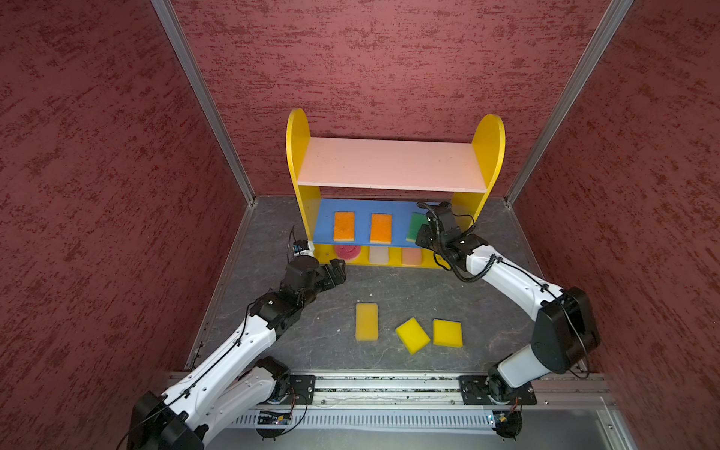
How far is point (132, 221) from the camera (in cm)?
64.1
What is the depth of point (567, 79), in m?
0.880
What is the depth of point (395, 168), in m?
0.748
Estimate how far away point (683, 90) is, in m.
0.586
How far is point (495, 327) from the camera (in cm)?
87.3
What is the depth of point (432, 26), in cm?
75.4
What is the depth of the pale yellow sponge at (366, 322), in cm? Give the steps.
True size ≈ 11.8 cm
Edge pixels: (366, 302), (366, 341)
Size in pixels = 341 − 302 = 39 px
Focal length ≈ 270 px
Distance from the camera = focal length × true size ÷ size in pixels = 270 × 11.8 ÷ 39 = 81.7 cm
